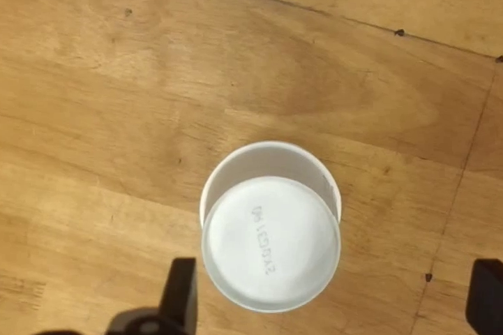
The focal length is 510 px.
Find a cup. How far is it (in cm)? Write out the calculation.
Position in the image: (272, 198)
Edges: (201, 226), (338, 226)
Size in the image = 338 - 201 = 137 px
Physical size ~ 6.5 cm
Depth = focal length * physical size / size in the image = 510 * 6.5 / 137 = 24.2 cm
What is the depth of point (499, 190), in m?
0.348
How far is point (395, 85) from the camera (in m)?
0.342
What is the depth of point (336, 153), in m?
0.350
